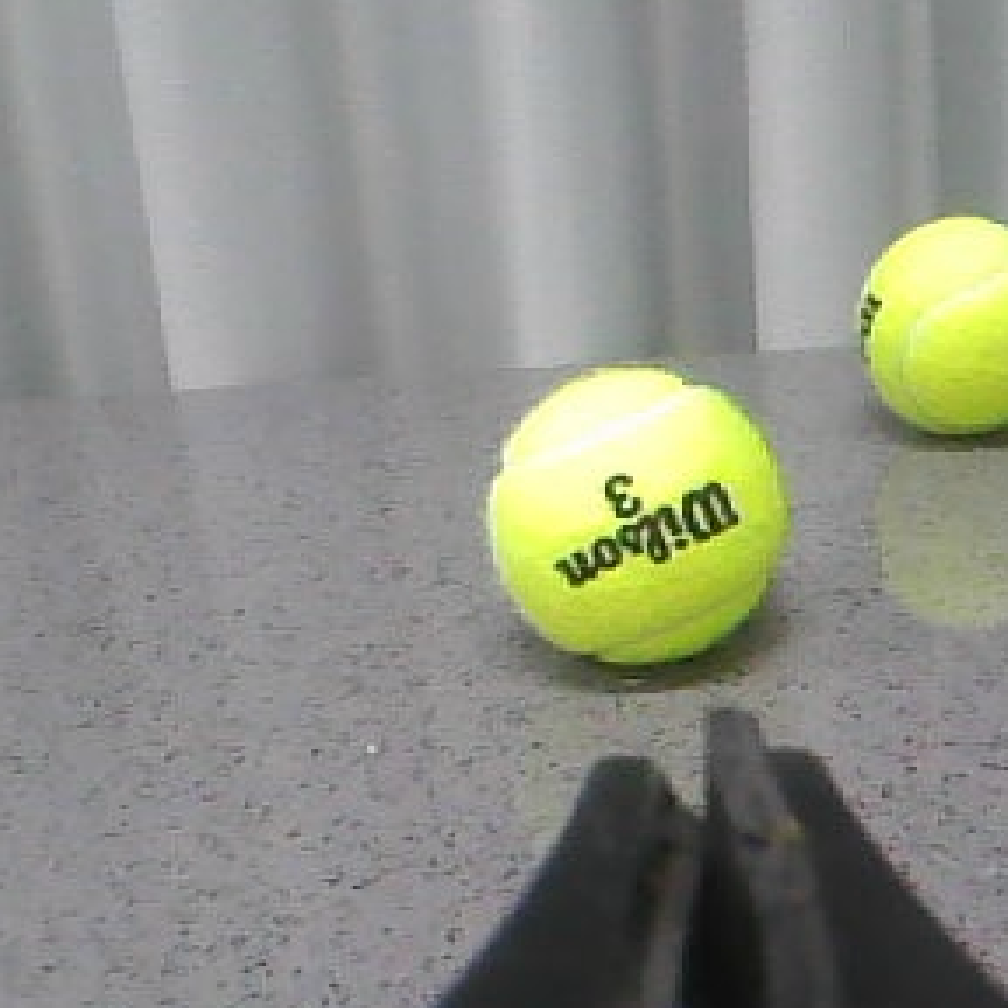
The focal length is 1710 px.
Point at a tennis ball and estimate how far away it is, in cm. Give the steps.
Pixel: (642, 516)
Edge pixels: (498, 471), (774, 563)
Apparent size = sqrt((774 - 498)^2 + (563 - 471)^2) = 291 px
Real size: about 6.5 cm
Depth = focal length * real size / apparent size = 1710 * 6.5 / 291 = 38.2 cm
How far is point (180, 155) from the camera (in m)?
0.639
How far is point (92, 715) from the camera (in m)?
0.392
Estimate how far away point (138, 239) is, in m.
0.659
